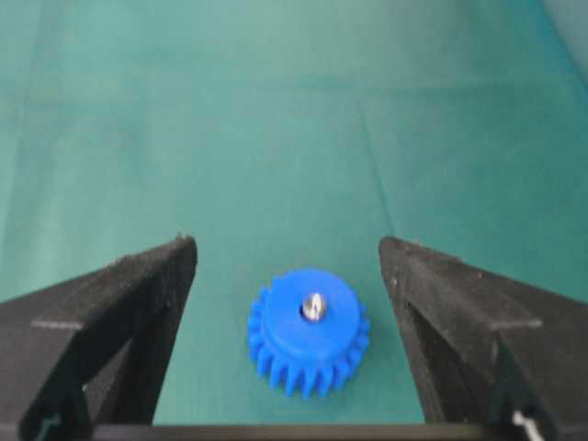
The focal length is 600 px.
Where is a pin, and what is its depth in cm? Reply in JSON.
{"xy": [313, 306], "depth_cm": 30.0}
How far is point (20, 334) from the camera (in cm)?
8.4
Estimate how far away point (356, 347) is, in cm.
30.8
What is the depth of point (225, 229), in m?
0.376
